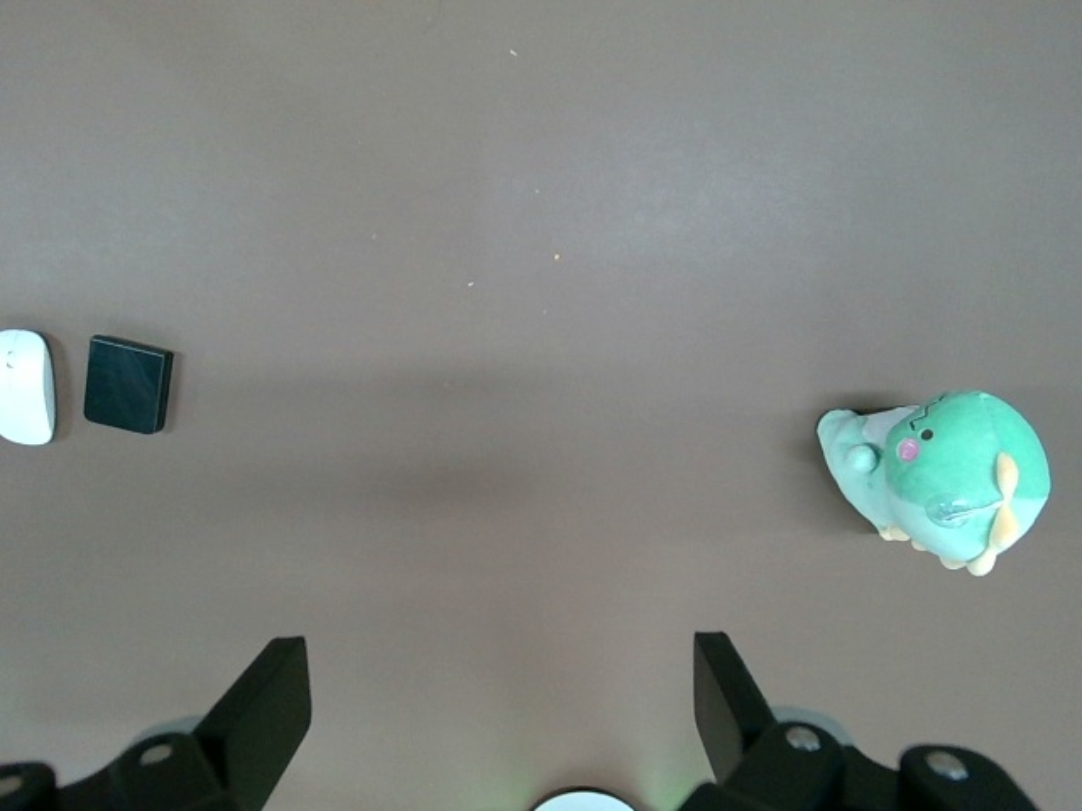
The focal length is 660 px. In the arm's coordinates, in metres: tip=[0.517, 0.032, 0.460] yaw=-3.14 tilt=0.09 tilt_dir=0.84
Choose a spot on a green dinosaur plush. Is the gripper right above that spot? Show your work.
Green dinosaur plush: at (923, 480)
Spot straight below the gripper: (558, 382)
Offset right in the picture ≈ 0.264 m
Offset up in the picture ≈ -0.048 m
Picture right, in the arm's axes = (cos(yaw), sin(yaw)) = (cos(-3.14), sin(-3.14)) = (-1.000, -0.002)
Picture up, in the arm's axes = (-sin(yaw), cos(yaw)) = (0.002, -1.000)
Move = offset right × picture right + offset up × picture up = 0.264 × (-1.000, -0.002) + (-0.048) × (0.002, -1.000) = (-0.264, 0.047) m
Target = tip + move = (0.517, 0.032) + (-0.264, 0.047) = (0.253, 0.079) m
Length of the move = √((-0.264)² + 0.047²) = 0.268 m
Lined up (within 0.02 m)? 0.268 ≥ 0.02, so no
